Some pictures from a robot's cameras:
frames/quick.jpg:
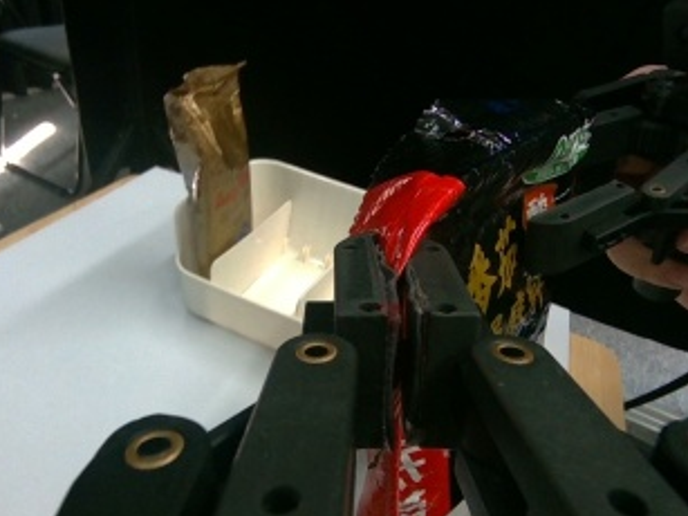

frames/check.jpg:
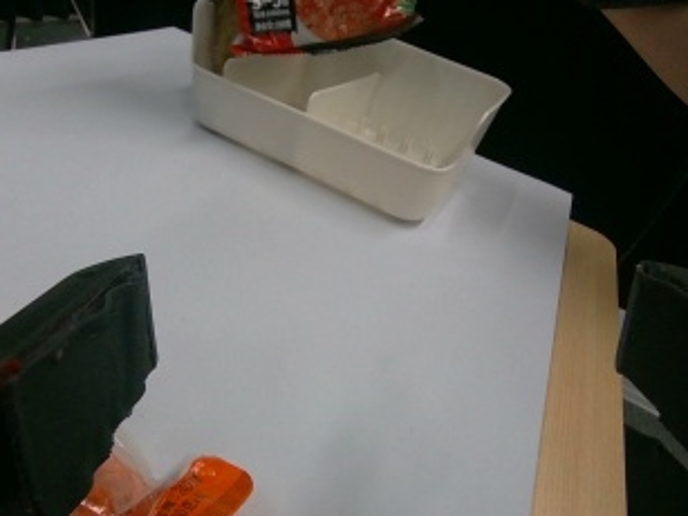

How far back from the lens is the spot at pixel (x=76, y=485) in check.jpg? 6.7 centimetres
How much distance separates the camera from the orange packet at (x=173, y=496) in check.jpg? 15.2 centimetres
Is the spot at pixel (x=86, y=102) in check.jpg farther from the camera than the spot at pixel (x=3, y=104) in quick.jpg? no
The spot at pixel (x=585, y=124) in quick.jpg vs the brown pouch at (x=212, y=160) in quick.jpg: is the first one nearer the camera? yes
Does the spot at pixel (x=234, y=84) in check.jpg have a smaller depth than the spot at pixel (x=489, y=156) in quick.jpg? no
